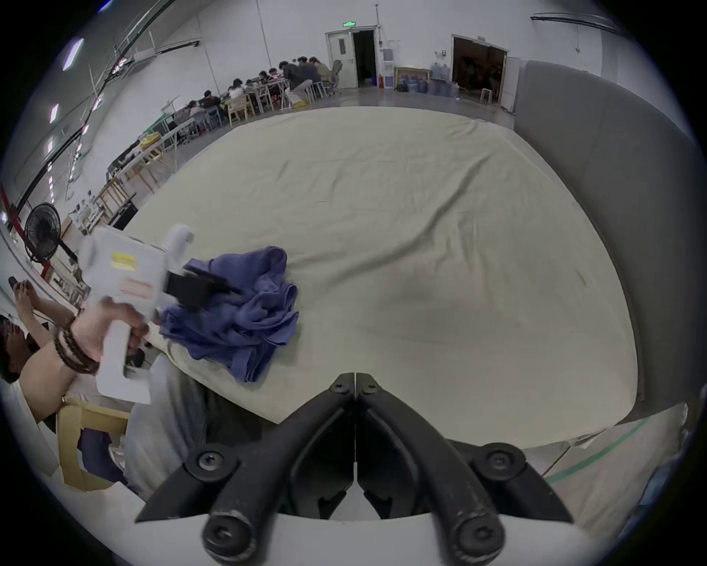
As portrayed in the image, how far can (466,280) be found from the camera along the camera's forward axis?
0.303 m

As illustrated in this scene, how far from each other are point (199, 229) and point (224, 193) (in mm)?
156

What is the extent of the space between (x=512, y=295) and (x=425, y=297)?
0.509 feet

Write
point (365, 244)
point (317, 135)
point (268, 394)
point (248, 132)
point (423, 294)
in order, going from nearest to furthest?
1. point (268, 394)
2. point (423, 294)
3. point (365, 244)
4. point (317, 135)
5. point (248, 132)

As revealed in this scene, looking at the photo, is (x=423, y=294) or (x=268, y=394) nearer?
(x=268, y=394)

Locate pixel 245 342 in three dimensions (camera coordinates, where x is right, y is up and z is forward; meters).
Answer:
(-0.144, -0.079, 0.249)

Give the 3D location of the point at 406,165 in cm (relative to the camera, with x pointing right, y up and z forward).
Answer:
(14.6, 32.3, 50.5)

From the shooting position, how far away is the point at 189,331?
0.244m

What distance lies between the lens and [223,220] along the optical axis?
454 mm

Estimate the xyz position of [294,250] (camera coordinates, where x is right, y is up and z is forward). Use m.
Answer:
(-0.108, 0.059, 0.367)

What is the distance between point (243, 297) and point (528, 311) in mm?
442

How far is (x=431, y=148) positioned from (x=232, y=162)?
77.0 centimetres

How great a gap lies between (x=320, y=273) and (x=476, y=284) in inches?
9.90

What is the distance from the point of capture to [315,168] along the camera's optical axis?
0.531 metres

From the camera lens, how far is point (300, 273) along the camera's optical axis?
0.338 m

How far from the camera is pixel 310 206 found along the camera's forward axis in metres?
0.434

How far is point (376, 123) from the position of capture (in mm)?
740

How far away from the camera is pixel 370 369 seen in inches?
9.80

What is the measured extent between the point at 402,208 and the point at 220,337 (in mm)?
397

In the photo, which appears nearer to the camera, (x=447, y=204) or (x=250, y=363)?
(x=250, y=363)

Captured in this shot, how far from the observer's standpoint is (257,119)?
10.990 feet

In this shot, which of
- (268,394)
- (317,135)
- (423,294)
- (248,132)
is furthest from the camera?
(248,132)

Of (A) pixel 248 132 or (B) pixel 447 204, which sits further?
(A) pixel 248 132
